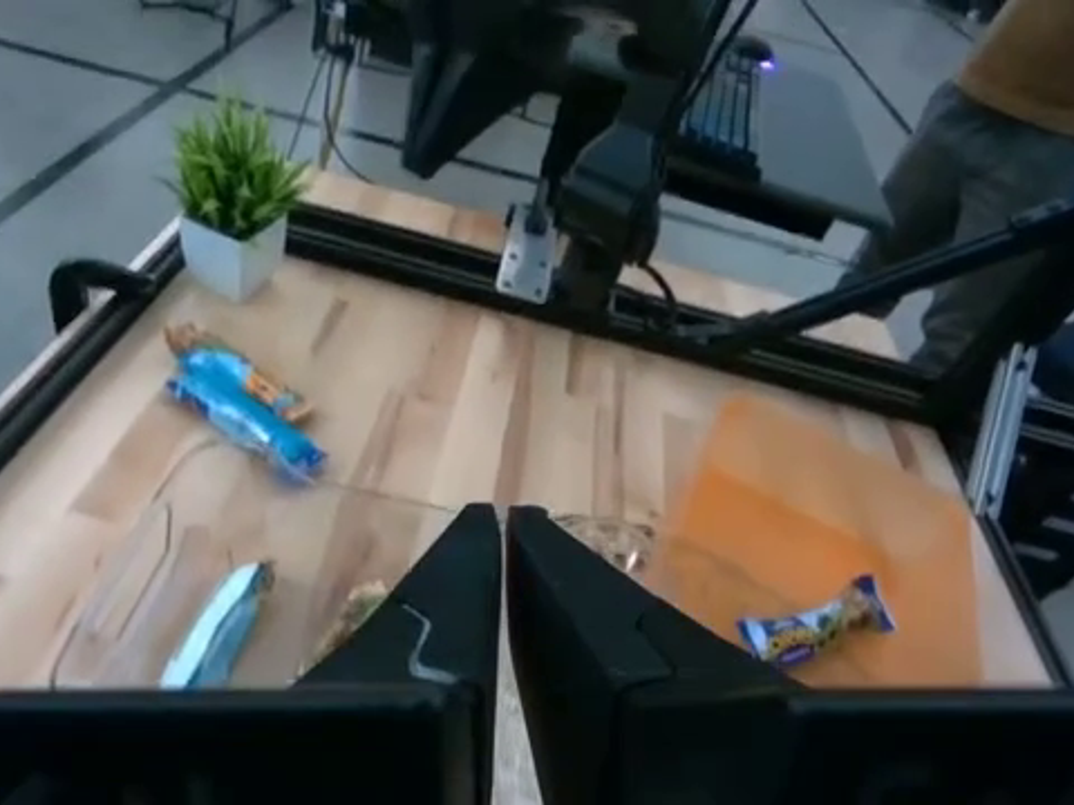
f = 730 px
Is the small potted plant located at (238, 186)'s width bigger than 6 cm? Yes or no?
yes

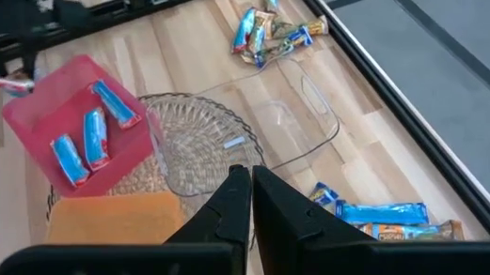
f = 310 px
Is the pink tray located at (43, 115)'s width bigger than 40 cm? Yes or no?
no

